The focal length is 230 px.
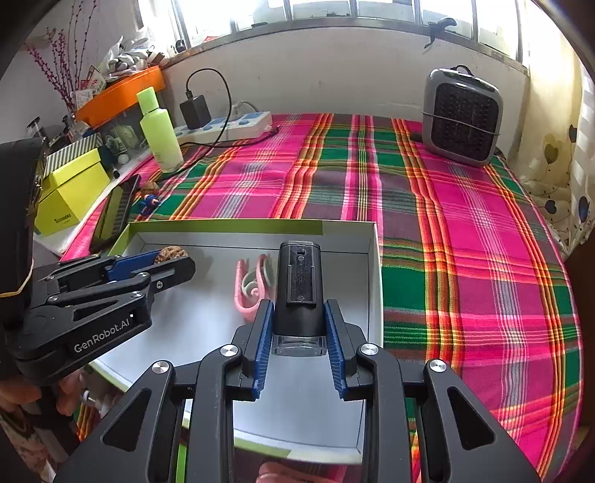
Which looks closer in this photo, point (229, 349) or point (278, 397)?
point (229, 349)

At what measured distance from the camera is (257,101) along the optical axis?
474 mm

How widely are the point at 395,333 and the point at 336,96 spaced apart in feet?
1.627

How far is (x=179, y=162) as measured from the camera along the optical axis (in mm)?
333

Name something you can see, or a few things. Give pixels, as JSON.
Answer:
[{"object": "orange bin", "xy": [119, 93]}, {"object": "yellow-green box", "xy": [71, 193]}]

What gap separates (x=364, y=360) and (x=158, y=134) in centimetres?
38.7

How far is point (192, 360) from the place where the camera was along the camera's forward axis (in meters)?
0.138

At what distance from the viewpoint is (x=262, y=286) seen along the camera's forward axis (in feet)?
0.492

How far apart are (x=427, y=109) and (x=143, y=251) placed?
1.306 feet

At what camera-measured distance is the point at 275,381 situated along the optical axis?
126 mm

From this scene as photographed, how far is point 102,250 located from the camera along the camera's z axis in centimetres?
23.5

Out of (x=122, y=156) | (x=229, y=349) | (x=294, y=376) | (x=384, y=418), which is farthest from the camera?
(x=122, y=156)

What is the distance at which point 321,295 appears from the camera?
0.115m

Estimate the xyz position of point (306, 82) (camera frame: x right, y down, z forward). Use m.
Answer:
(0.026, -0.376, 0.416)

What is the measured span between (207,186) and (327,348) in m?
0.252

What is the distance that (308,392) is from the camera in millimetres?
119

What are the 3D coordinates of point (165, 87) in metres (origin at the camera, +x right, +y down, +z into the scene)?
(-0.369, -0.458, 0.447)

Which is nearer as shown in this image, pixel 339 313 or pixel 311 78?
pixel 339 313
